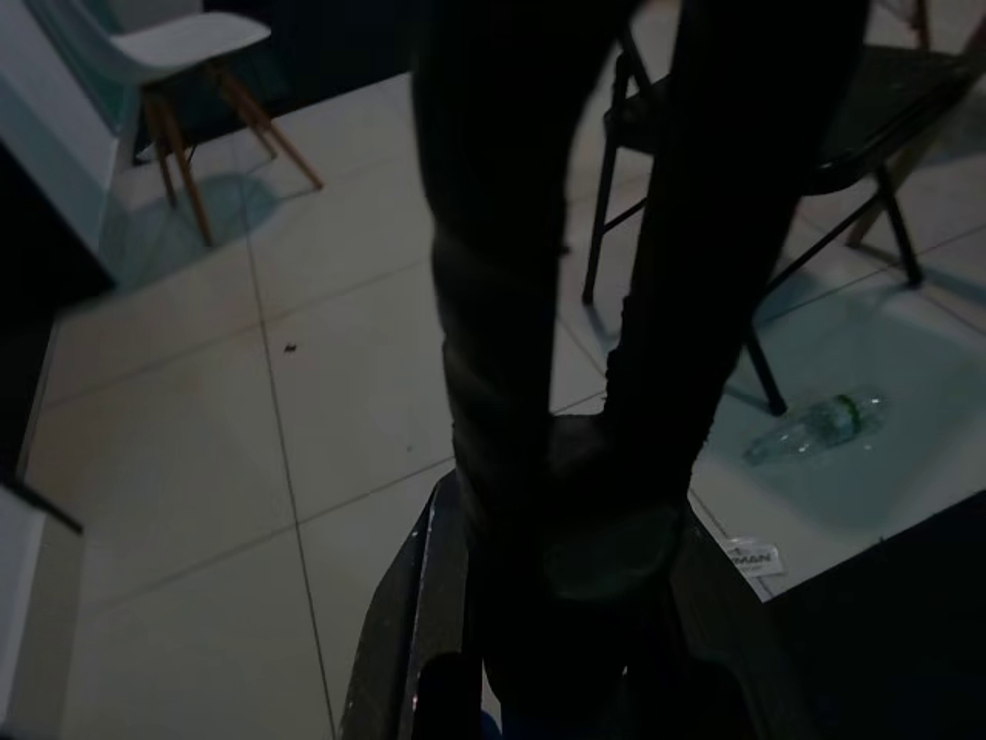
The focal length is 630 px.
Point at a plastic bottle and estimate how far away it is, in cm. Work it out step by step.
Pixel: (814, 429)
Edge pixels: (745, 453), (885, 402)
Apparent size = √((885 − 745)² + (453 − 402)²) = 149 px
Real size ≈ 21.7 cm
Depth = focal length × real size / apparent size = 630 × 21.7 / 149 = 91.8 cm
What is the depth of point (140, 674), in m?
0.81
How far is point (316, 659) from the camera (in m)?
0.78
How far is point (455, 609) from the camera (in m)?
0.07
